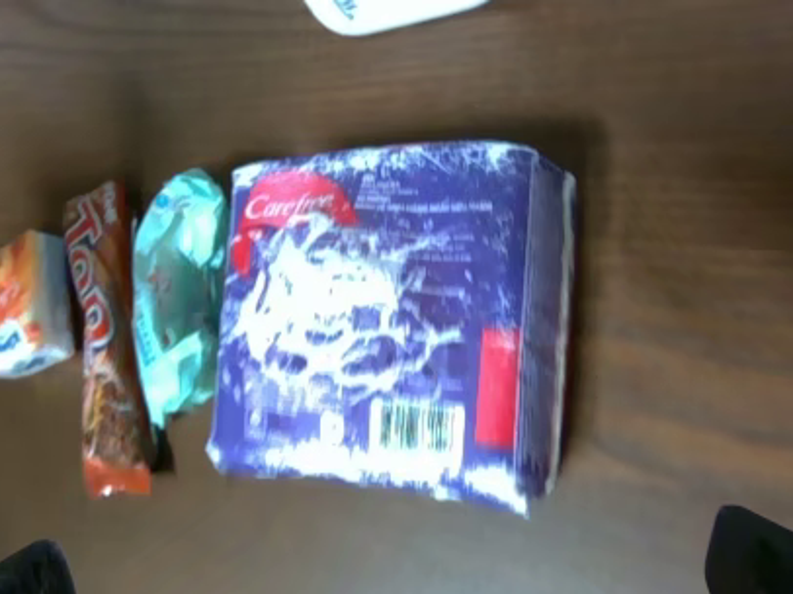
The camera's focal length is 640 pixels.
* **the mint-green packet at pixel x=176, y=245 vs the purple packet at pixel x=395, y=329 farther:** The mint-green packet.
* **the purple packet at pixel x=395, y=329 span across:** 5.1 in.
* **real distance the mint-green packet at pixel x=176, y=245 to the purple packet at pixel x=395, y=329:** 5.3 in.
